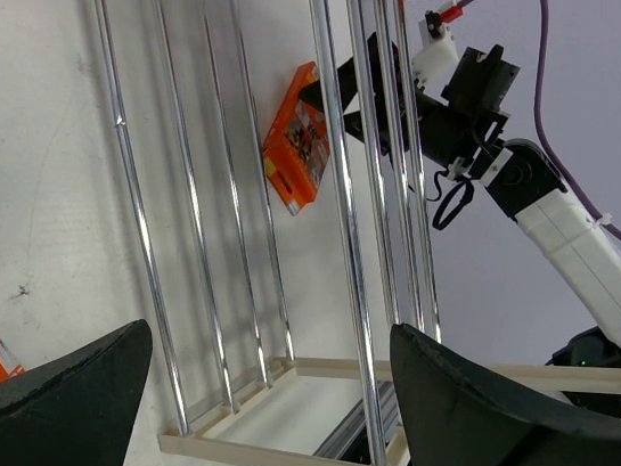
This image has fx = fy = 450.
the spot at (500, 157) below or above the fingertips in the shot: Above.
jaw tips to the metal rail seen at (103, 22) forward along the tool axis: 26.1 centimeters.
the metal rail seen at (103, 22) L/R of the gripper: Left.
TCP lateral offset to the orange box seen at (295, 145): Right 0.9 centimeters.
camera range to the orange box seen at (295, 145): 53.9 centimeters.
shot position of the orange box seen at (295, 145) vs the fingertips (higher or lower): Higher.
